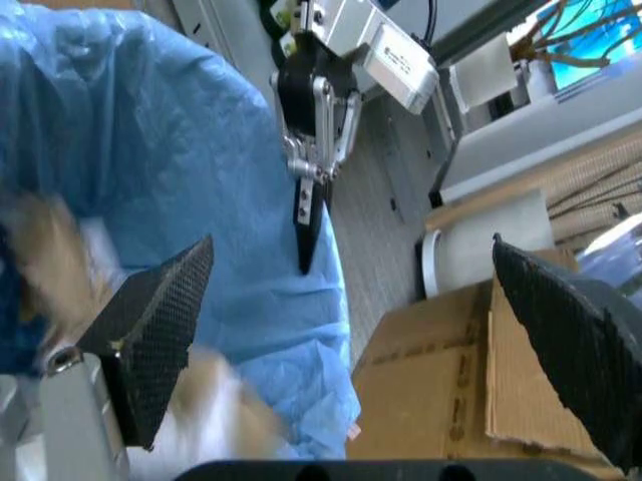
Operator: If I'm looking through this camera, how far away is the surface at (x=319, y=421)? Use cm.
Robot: Roughly 21.7 centimeters
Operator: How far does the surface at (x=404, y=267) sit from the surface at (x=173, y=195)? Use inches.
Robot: Roughly 47.0 inches
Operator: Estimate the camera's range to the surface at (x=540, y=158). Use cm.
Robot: Roughly 147.4 centimeters
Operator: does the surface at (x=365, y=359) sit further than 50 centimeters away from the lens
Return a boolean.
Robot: True
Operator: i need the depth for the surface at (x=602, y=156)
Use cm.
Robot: Roughly 125.9 centimeters
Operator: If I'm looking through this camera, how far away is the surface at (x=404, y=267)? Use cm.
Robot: Roughly 134.8 centimeters
